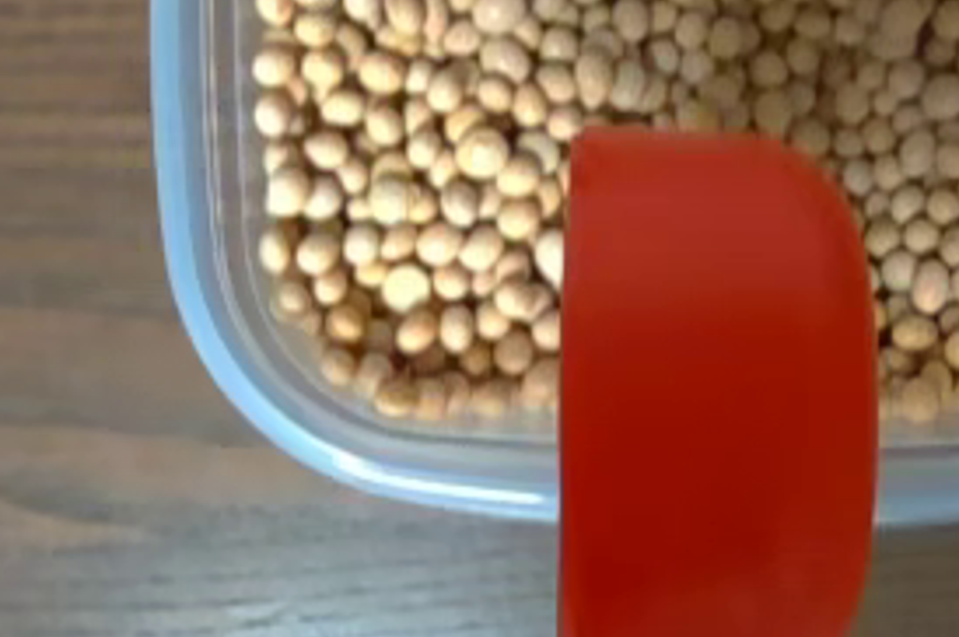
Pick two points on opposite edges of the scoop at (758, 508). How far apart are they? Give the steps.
Physical span ≈ 2.5 cm
Endpoints: (563, 504), (871, 511)
Apparent span = √((871 - 563)² + (511 - 504)²) = 308 px
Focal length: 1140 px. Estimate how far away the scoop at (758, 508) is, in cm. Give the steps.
Depth = focal length · physical span / apparent span = 1140 · 2.5 / 308 = 9.3 cm
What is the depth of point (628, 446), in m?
0.090
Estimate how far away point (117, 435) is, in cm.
23.9
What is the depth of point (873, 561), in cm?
24.0
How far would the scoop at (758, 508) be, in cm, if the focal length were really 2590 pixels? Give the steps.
Depth = focal length · physical span / apparent span = 2590 · 2.5 / 308 = 21.0 cm
